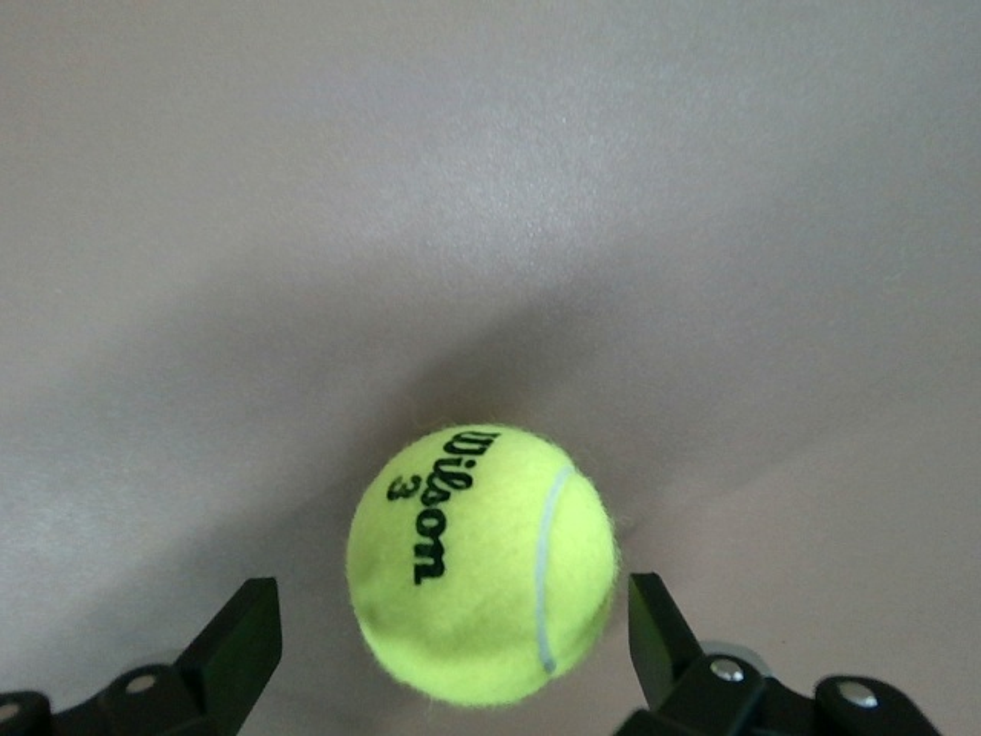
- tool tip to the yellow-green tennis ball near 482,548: 4.2 centimetres
